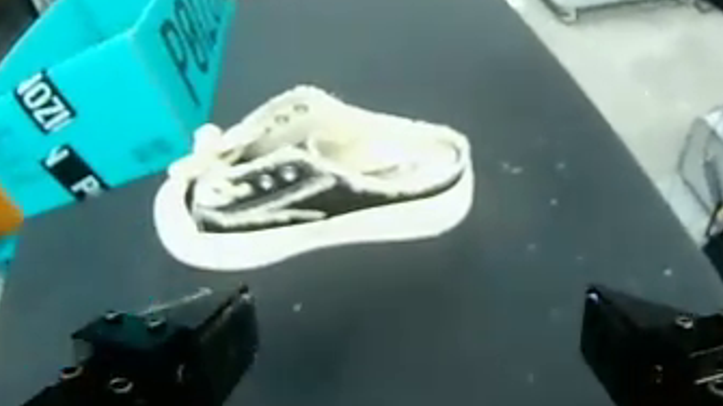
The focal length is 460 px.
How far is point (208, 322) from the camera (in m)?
0.079
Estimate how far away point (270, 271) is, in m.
0.330
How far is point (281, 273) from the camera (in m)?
0.327
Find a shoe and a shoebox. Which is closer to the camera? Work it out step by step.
Shoe: at (314, 171), depth ≈ 27.9 cm
Shoebox: at (98, 96), depth ≈ 35.7 cm
Comparison: 27.9 < 35.7
Answer: shoe
